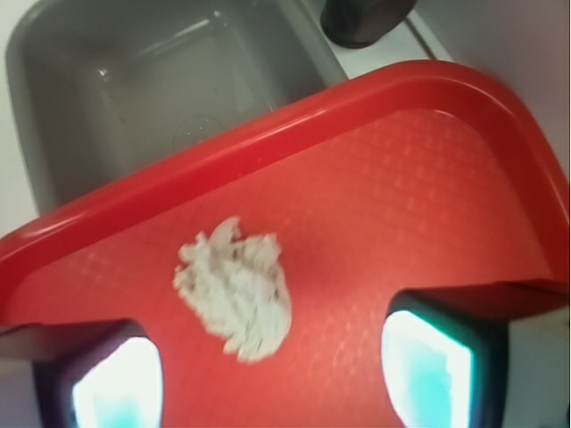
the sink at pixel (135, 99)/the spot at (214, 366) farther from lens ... the sink at pixel (135, 99)
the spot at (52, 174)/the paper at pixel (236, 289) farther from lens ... the spot at (52, 174)
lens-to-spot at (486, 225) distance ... 122 mm
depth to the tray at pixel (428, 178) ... 125 mm
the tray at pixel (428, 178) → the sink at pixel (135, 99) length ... 179 mm
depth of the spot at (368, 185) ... 126 mm
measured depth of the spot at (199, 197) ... 128 mm
